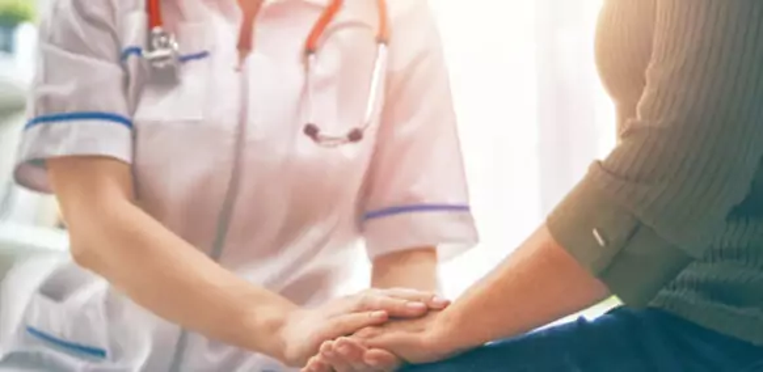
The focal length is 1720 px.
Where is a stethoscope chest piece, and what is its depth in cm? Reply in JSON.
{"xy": [163, 56], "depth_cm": 200.3}
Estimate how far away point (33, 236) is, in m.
2.094
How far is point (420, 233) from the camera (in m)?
2.060
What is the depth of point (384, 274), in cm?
207.6
